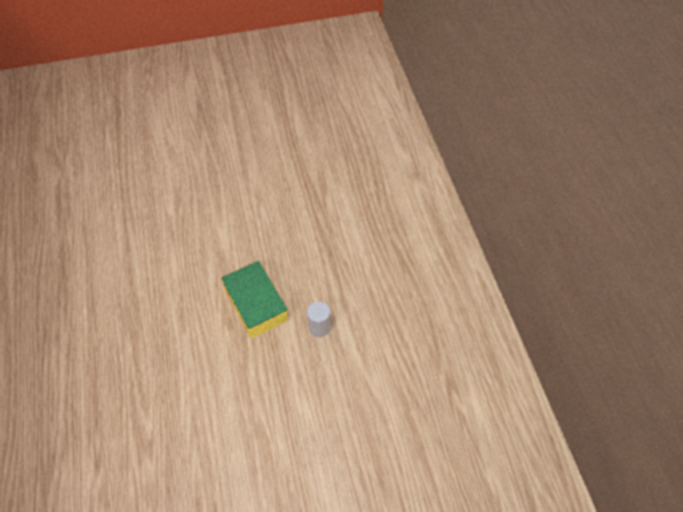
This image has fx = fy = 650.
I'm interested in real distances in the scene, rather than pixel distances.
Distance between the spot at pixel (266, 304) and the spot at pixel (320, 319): 8.4 cm
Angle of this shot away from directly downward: 33°
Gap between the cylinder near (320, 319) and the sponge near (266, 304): 3.0 cm
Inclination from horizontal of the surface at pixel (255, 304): 0°
